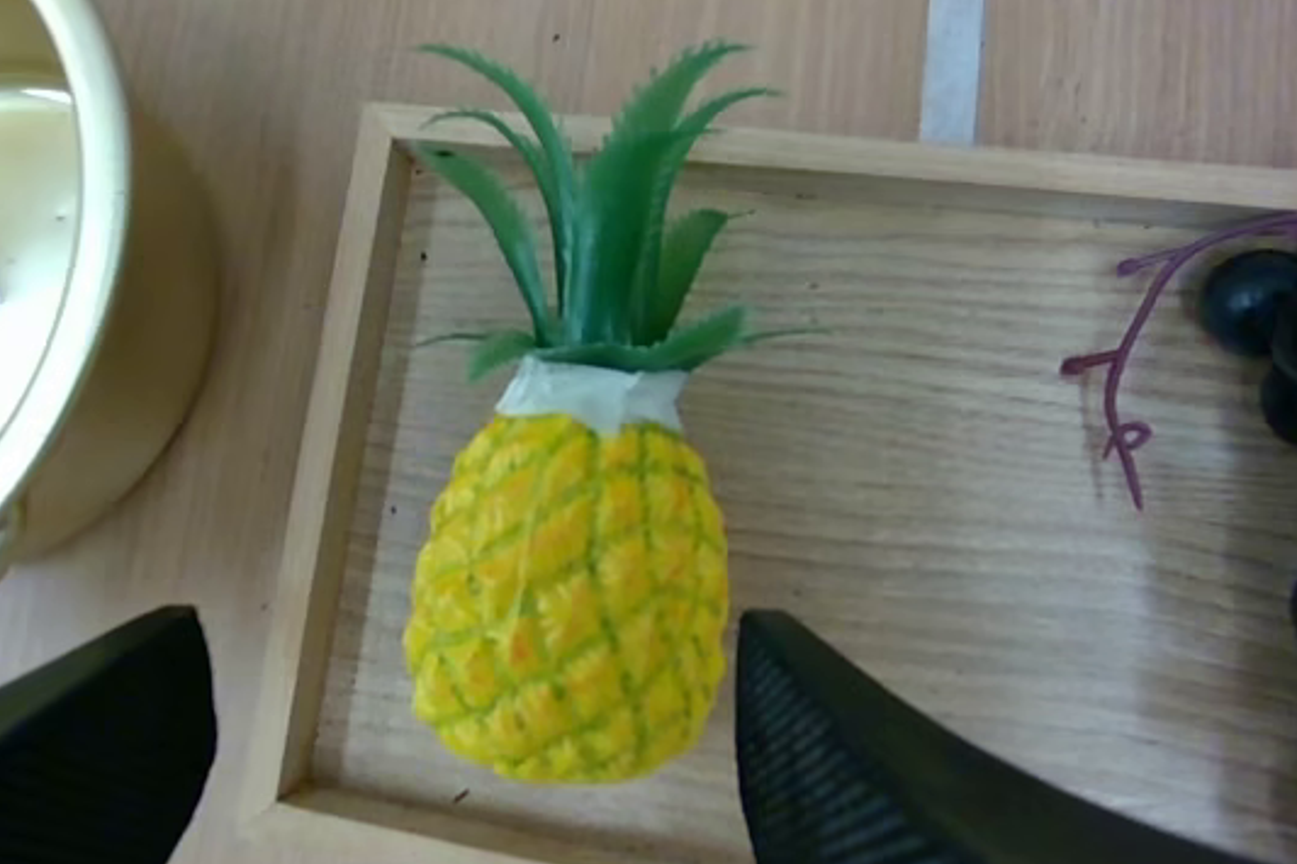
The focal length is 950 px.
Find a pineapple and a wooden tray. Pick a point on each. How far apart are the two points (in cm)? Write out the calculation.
Pineapple: pixel (563, 638), depth ≈ 14.6 cm
Wooden tray: pixel (921, 495), depth ≈ 19.6 cm
Difference in the image plane ≈ 7.5 cm
Depth difference = 19.6 − 14.6 = 5.0 cm
Total distance = √(difference in the image plane² + depth difference²) = √(7.5² + 5.0²) = 9.0 cm
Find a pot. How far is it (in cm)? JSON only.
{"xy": [6, 251], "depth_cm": 25.0}
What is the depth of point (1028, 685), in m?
0.187
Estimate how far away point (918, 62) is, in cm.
21.7
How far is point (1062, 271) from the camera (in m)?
0.196
